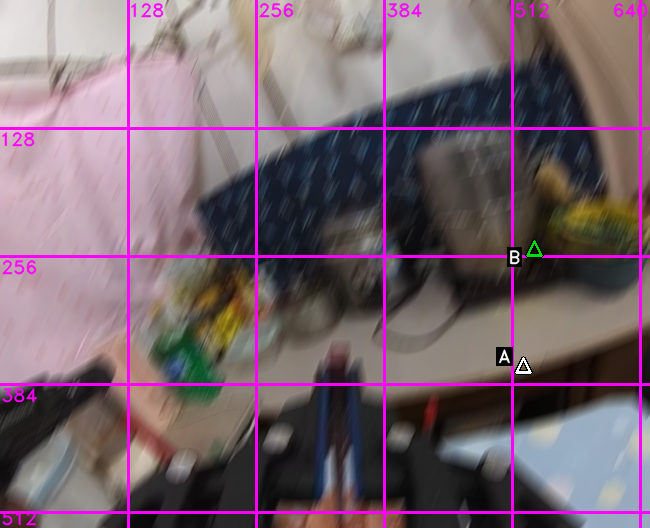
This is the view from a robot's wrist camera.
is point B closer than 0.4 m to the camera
Nope
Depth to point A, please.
0.422 m
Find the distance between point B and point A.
0.302 m
